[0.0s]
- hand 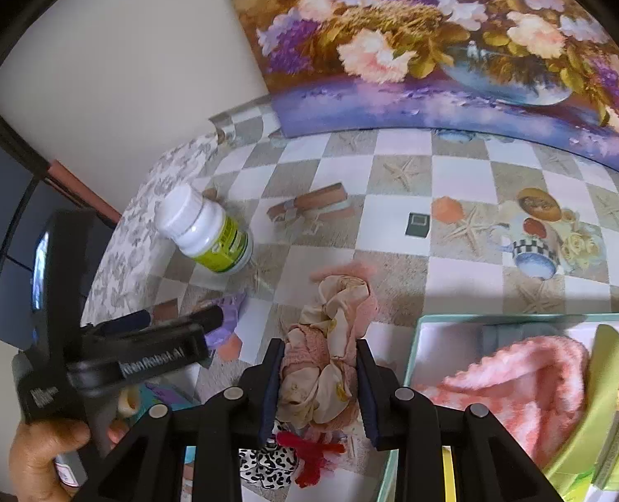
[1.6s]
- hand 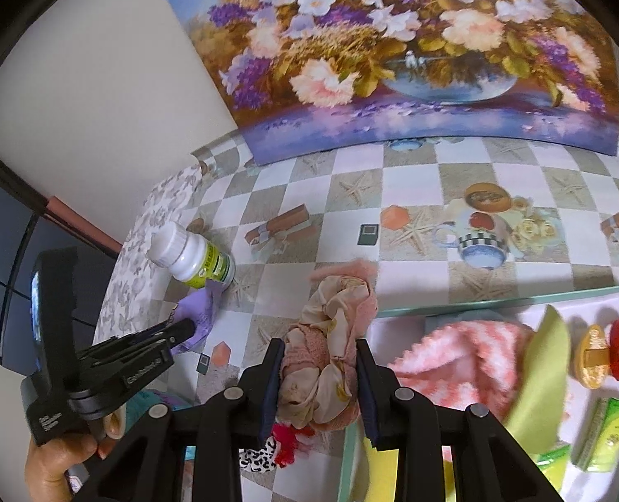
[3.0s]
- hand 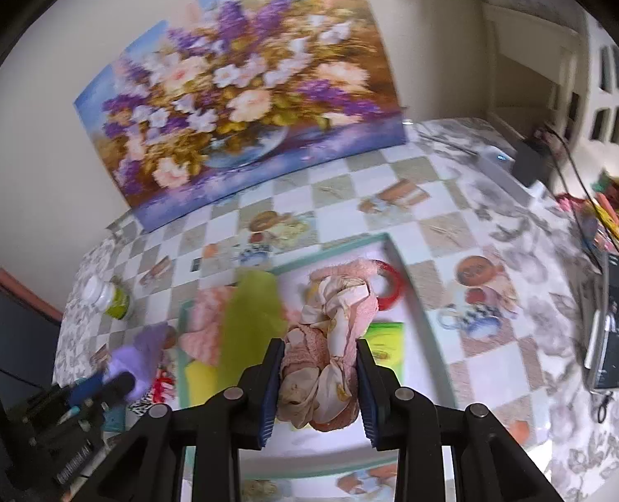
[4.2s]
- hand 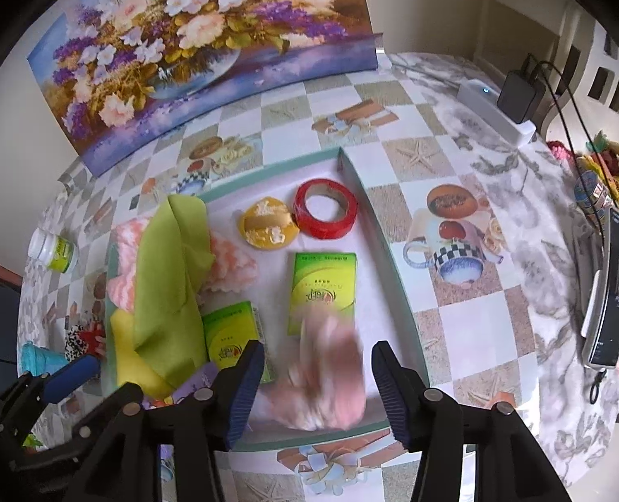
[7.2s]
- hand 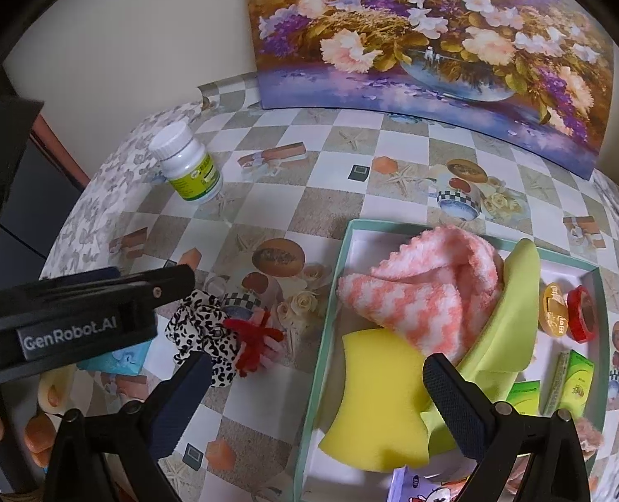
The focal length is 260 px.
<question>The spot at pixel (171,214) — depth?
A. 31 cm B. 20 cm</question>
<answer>A</answer>
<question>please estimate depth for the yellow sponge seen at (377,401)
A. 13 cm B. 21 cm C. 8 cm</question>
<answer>A</answer>
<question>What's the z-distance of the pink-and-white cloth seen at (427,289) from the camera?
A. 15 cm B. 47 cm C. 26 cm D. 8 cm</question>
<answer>A</answer>
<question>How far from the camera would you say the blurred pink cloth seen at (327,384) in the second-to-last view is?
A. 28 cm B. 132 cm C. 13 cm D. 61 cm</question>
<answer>C</answer>
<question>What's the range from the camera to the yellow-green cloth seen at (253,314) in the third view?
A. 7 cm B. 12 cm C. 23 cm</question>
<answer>C</answer>
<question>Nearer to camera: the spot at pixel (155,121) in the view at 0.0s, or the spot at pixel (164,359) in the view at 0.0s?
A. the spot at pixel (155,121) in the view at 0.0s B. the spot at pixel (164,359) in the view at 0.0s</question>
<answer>B</answer>
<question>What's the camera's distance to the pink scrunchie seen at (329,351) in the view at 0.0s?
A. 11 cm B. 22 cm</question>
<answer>A</answer>
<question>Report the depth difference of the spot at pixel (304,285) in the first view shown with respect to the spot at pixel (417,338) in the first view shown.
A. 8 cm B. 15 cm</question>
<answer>A</answer>
